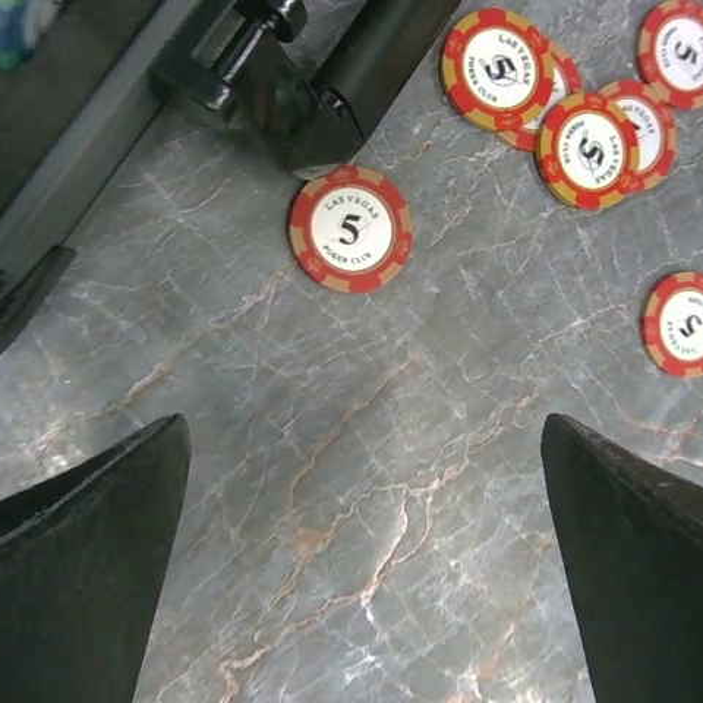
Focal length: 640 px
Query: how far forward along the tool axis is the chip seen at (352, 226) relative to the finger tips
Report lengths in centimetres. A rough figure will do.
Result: About 8 centimeters.
